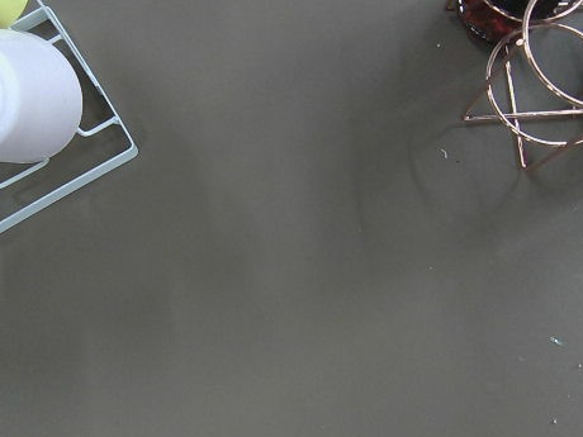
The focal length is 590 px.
**what depth is the point at (119, 146) at
1) 43 cm 2) 22 cm**
1

**what depth is the point at (402, 62) at
1) 71 cm 2) 46 cm**
2

**what depth is the point at (152, 280) at
1) 21 cm 2) 11 cm 3) 42 cm**
3

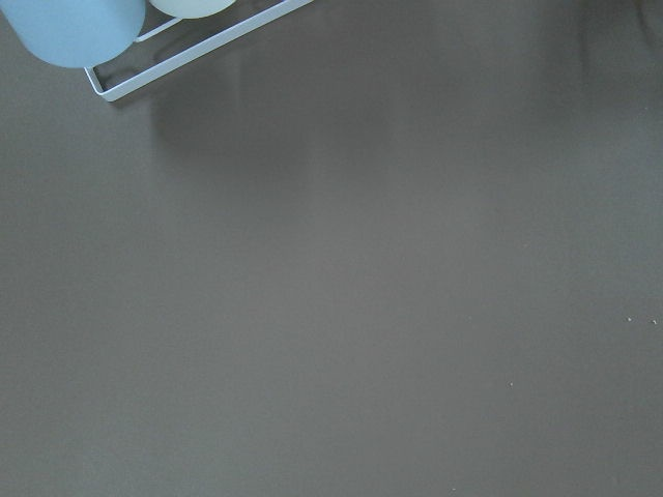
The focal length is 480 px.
**what depth is the point at (398, 254) at
1) 35 cm 2) 54 cm**
1

**what depth is the point at (399, 146) at
1) 143 cm 2) 72 cm 3) 36 cm 4) 18 cm**
3

**what depth is the point at (333, 62) at
1) 36 cm 2) 56 cm 3) 24 cm**
1

